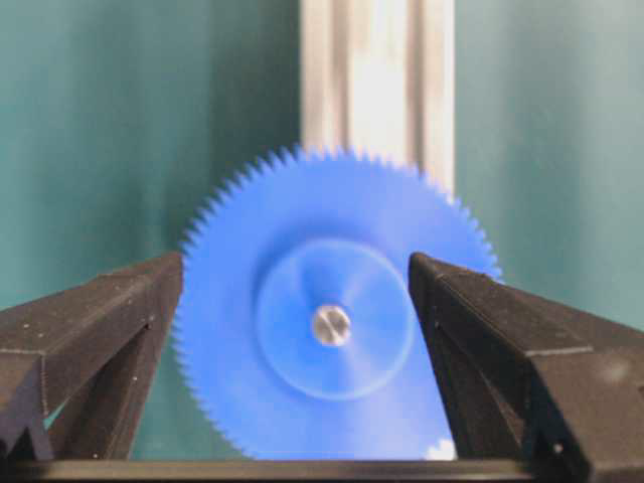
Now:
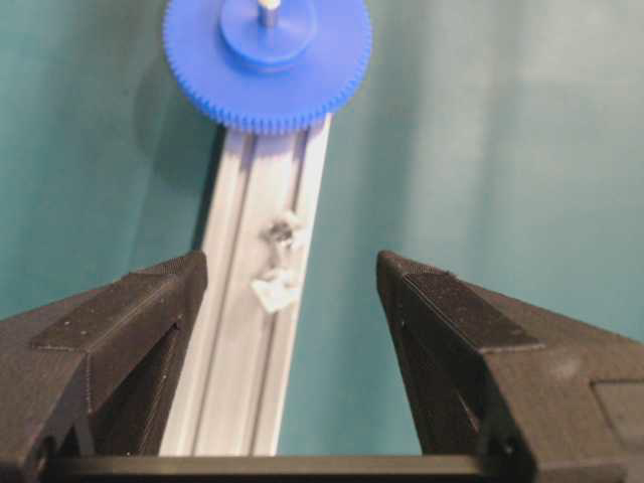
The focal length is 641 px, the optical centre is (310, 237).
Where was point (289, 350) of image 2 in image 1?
out of view
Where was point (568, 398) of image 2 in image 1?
on the gripper
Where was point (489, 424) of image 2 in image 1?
on the gripper
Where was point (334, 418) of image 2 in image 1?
out of view
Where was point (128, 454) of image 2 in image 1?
on the gripper
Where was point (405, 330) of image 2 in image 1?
on the gripper
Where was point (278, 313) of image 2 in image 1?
out of view
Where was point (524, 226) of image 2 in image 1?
out of view
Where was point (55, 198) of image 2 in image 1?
out of view
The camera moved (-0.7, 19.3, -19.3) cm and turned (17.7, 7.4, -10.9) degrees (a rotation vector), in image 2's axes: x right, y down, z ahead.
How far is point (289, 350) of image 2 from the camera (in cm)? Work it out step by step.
Same point in image 1: out of view, so can't triangulate
Depth ≈ 35.5 cm
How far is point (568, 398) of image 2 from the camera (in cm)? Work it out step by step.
Same point in image 1: it moves with the camera, so can't triangulate
Depth ≈ 8.9 cm
